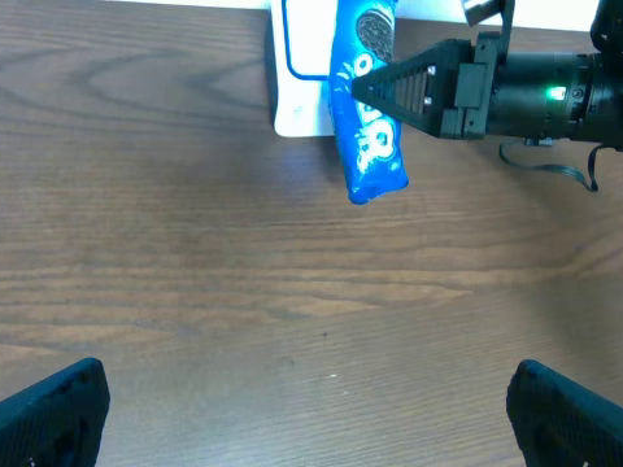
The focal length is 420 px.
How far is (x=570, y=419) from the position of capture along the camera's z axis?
0.244ft

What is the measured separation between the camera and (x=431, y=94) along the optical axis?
294mm

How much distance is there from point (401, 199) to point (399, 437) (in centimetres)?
22.8

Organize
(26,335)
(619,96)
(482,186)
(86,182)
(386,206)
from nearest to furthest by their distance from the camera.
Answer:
(619,96) → (26,335) → (86,182) → (386,206) → (482,186)

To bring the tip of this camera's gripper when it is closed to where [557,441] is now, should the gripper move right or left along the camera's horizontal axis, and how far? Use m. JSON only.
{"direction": "right", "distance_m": 0.049}

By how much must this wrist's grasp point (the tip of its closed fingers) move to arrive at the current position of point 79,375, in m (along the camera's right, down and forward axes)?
(-0.045, -0.005, -0.011)

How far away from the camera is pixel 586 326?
0.449 meters

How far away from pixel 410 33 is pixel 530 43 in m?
0.181

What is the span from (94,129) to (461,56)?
0.318 metres

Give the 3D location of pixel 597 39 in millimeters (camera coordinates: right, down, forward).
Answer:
(173, -118, 255)

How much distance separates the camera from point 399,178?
0.347 m

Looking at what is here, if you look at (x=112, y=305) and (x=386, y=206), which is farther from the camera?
(x=386, y=206)

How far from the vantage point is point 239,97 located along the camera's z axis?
1.421 feet

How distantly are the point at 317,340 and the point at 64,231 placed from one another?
23.5cm

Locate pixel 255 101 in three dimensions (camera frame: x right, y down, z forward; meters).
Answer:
(-0.059, -0.137, 0.436)

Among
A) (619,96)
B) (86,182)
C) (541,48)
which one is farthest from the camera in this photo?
(541,48)

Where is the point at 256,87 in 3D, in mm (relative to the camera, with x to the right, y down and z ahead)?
(-58, -153, 442)

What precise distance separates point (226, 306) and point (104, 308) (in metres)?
0.098

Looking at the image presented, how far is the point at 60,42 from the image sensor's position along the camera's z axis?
0.404 metres

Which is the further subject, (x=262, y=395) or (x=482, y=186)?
(x=482, y=186)

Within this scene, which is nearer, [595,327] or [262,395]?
[262,395]

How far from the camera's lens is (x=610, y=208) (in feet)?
1.685

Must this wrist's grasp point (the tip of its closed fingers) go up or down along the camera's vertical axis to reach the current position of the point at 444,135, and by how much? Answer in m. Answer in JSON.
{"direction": "up", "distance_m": 0.099}

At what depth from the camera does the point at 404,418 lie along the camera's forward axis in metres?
0.371

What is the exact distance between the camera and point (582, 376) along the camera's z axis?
1.406ft

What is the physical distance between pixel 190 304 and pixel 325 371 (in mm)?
130

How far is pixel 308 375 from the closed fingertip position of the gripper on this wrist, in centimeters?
28.1
